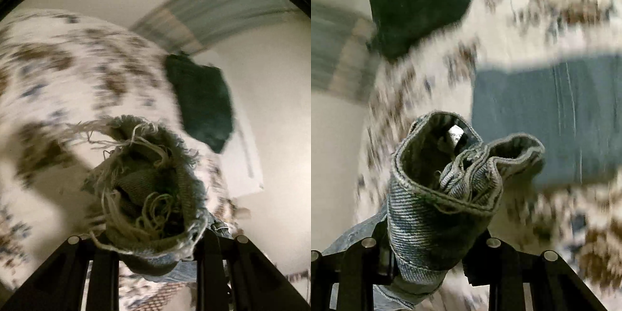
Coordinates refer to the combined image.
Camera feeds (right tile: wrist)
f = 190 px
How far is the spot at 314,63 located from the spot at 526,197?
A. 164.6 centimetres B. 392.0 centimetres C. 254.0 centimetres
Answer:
A
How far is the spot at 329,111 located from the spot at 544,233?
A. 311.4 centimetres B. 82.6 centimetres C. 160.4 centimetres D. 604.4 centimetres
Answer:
C
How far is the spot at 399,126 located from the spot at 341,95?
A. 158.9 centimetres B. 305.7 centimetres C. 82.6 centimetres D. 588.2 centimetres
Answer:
C
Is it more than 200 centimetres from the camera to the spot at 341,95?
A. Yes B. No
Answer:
B
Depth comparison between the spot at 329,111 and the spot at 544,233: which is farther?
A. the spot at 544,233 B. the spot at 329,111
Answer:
B
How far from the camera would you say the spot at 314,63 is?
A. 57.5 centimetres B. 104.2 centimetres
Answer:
B
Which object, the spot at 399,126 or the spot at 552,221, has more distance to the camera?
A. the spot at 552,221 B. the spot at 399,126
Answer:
B
